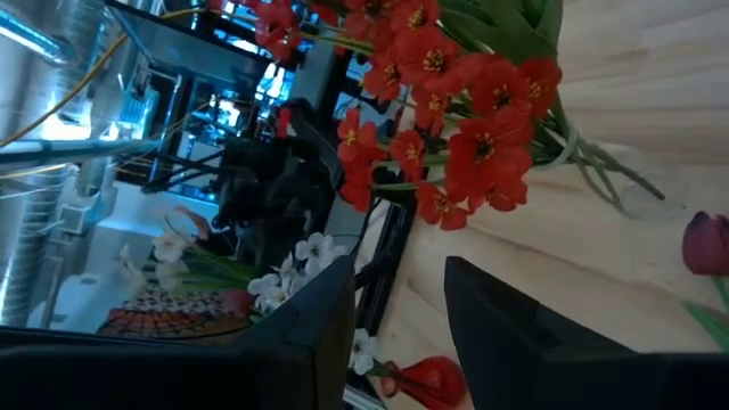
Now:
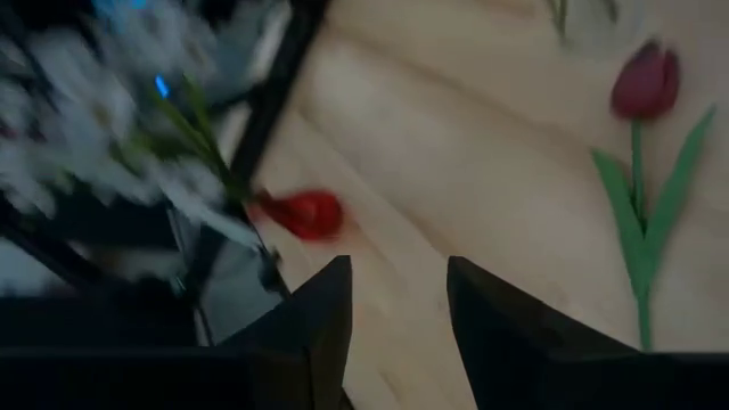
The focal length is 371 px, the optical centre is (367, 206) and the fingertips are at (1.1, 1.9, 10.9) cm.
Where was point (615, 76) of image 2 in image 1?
[681, 240]
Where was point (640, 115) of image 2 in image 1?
[715, 272]
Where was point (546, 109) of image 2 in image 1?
[627, 271]
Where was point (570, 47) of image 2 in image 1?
[631, 221]
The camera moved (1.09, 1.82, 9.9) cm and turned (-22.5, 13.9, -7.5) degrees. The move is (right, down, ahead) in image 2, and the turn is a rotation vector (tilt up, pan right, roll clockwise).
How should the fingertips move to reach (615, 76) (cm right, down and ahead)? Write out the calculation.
Match in image 1: (681, 240)
Lens distortion: small
With the camera's turn undone = (681, 240) rotated by (22.5, -13.9, 7.5) degrees = (558, 128)
Disparity in x = 558 - 615 = -57 px
Pixels from centre = 558 - 367 = 191 px
Depth = (focal length * move right - pixels from centre * move ahead) / disparity = (371 * 1.09 - 191 * 9.9) / (-57) = (404.39 - 1890.9) / (-57) = -1486.51 / (-57) = 26.1 cm
Right of the camera: about 17.7 cm
Down from the camera: about -9.2 cm
From the fingertips = (right, down, depth) - fingertips = (17.7, -9.2, 26.1) - (1.1, 1.9, 10.9) = (16.6, -11.1, 15.2) cm
If I closed now, would that point be between the fingertips? no
